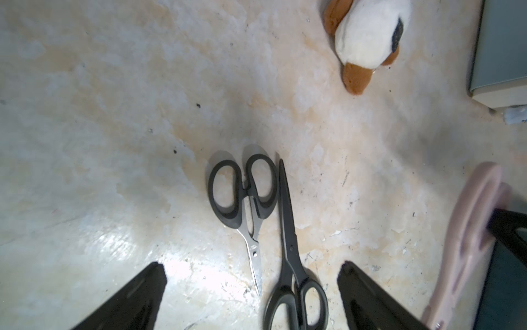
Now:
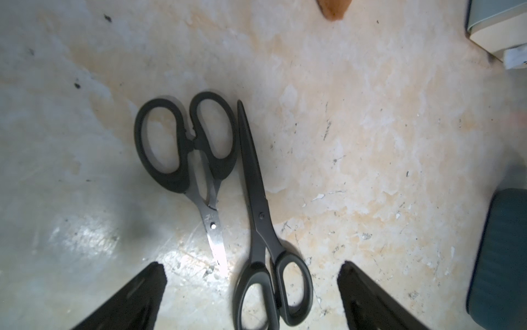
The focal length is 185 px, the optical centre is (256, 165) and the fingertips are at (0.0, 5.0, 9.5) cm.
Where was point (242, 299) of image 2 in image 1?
[272, 315]
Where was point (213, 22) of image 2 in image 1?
[266, 101]
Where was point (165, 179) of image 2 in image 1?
[224, 218]
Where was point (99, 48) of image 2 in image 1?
[191, 125]
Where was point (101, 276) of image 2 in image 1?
[174, 288]
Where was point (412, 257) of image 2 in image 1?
[416, 290]
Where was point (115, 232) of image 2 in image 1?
[187, 255]
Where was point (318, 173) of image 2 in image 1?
[337, 213]
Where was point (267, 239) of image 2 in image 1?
[294, 267]
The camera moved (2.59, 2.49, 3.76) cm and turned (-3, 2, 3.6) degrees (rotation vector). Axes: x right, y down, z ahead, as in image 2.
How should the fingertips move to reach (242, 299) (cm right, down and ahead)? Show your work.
Same point in image 1: (272, 315)
Lens distortion: small
Without the rotation = (272, 315) rotated by (3, -2, -3.6) degrees = (274, 298)
Parallax in x = 274 − 242 = 32 px
Pixels from centre = 274 − 256 = 18 px
Depth = (focal length × move right − pixels from centre × move ahead) / parallax = (185 × 2.59 − 18 × 3.76) / 32 = (479.15 − 67.68) / 32 = 411.47 / 32 = 12.9 cm
Right of the camera ≈ -1.0 cm
Down from the camera ≈ 8.8 cm
From the fingertips = (right, down, depth) − fingertips = (-1.0, 8.8, 12.9) − (0.0, 5.0, 9.5) = (-1.0, 3.8, 3.4) cm
If I closed now, would that point be between the fingertips? no
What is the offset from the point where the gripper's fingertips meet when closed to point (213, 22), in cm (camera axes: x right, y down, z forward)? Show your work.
Same point in image 1: (266, 101)
Lens distortion: small
Without the rotation = (266, 101) rotated by (3, -2, -3.6) degrees = (255, 90)
Parallax in y = 90 − 22 = 68 px
Pixels from centre = 90 − 165 = -75 px
Depth = (focal length × move down − pixels from centre × move ahead) / parallax = (185 × 2.49 − (-75) × 3.76) / 68 = (460.65 − (-282)) / 68 = 742.65 / 68 = 10.9 cm
Right of the camera ≈ -2.5 cm
Down from the camera ≈ -7.9 cm
From the fingertips = (right, down, depth) − fingertips = (-2.5, -7.9, 10.9) − (0.0, 5.0, 9.5) = (-2.5, -12.9, 1.4) cm
If I closed now, would that point be between the fingertips? no
